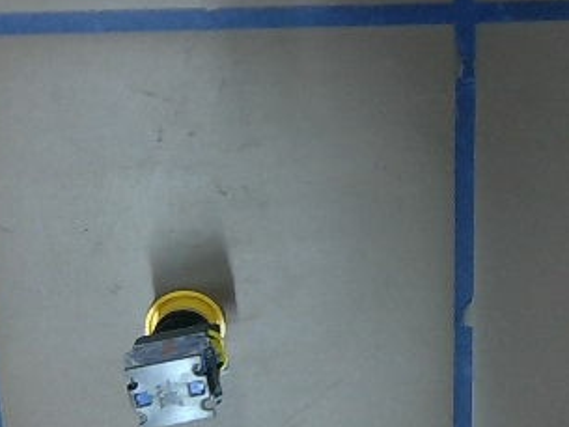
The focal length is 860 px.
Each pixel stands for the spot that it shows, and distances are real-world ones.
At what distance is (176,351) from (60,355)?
100 millimetres

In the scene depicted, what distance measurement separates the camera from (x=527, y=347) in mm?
451

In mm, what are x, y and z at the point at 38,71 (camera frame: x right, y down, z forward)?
(-113, -66, 408)

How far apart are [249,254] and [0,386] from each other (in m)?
0.142

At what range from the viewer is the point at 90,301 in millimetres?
438

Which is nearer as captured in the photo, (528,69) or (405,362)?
(528,69)

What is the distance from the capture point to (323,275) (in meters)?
0.437

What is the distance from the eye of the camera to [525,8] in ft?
1.329

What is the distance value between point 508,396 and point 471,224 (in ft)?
0.326

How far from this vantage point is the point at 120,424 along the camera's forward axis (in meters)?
0.456

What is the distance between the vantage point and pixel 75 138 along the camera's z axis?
41.6cm

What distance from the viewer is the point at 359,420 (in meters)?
0.459

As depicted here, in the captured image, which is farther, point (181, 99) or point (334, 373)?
point (334, 373)

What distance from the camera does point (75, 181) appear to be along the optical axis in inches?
16.61

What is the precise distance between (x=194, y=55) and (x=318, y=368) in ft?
0.561

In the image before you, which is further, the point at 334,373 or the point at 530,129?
the point at 334,373

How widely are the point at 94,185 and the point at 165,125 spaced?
0.045 meters

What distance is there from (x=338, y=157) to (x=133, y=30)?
11.3cm

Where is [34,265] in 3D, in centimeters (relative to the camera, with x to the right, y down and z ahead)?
(-12.1, 2.5, 43.2)

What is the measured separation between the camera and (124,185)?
423 mm

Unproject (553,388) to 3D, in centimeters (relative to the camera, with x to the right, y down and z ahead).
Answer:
(14.4, 9.4, 45.7)
